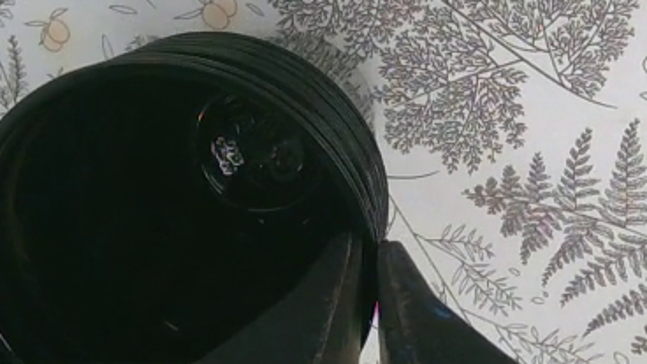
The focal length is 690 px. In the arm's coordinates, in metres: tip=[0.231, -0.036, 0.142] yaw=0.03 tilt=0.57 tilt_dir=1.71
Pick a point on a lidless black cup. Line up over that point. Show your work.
Lidless black cup: at (155, 196)
Where the gripper would land: (368, 255)
Offset right in the picture ≈ -0.069 m
Offset up in the picture ≈ -0.009 m (measured in the arm's xy plane; from this camera angle, the point appears above the landing spot)
Picture right, in the arm's axes = (cos(yaw), sin(yaw)) = (cos(0.03), sin(0.03)) = (1.000, 0.030)
Picture up, in the arm's axes = (-sin(yaw), cos(yaw)) = (-0.030, 1.000)
Move = offset right × picture right + offset up × picture up = -0.069 × (1.000, 0.030) + (-0.009) × (-0.030, 1.000) = (-0.069, -0.011) m
Goal = tip + move = (0.231, -0.036) + (-0.069, -0.011) = (0.162, -0.047) m
Length of the move = √((-0.069)² + (-0.011)²) = 0.070 m
Lined up before moving (within 0.02 m)? 0.070 ≥ 0.02, so no
